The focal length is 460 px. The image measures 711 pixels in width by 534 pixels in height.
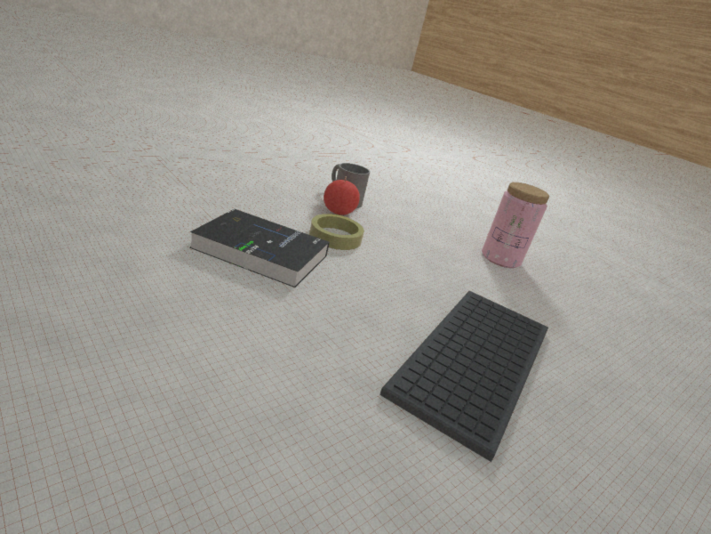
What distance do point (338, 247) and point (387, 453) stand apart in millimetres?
416

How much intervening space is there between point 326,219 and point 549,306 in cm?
42.0

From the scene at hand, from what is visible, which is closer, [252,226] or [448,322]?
[448,322]

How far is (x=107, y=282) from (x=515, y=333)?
54.5 cm

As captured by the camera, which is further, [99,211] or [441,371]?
[99,211]

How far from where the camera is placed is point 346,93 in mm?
2404

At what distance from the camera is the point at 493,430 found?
0.475 metres

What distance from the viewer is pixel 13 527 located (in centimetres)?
31.6

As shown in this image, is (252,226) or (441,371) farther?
(252,226)

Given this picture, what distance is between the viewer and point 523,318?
0.689 meters

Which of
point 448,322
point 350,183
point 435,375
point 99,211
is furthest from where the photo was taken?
point 350,183

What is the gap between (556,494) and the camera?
44.0 cm

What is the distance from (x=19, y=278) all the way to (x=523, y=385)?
61.5cm

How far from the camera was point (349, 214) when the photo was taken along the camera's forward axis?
0.947 meters

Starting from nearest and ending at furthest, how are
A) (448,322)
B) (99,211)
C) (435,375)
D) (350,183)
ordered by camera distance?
1. (435,375)
2. (448,322)
3. (99,211)
4. (350,183)

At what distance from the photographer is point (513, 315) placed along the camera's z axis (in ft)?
2.262

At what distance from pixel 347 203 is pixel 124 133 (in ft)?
1.959

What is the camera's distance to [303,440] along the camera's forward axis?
431 mm

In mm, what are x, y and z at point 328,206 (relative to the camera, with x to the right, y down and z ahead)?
(-54, -119, 910)

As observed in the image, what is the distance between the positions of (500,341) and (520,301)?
17.7 centimetres

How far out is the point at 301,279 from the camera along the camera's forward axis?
67.9 cm

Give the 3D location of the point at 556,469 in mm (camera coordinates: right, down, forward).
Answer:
(205, 206, 467)

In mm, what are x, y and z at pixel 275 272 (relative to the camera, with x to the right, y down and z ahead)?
(-116, 8, 660)
